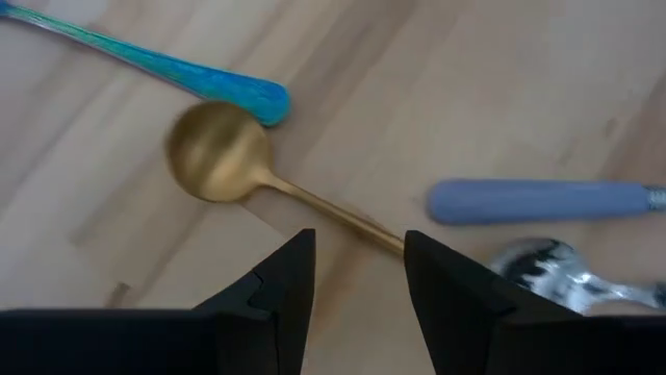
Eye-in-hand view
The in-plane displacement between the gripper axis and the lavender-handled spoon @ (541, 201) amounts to 2.8in right and 0.2in up.
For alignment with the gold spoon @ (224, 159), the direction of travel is left.
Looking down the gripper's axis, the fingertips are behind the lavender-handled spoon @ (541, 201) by 1.0in.
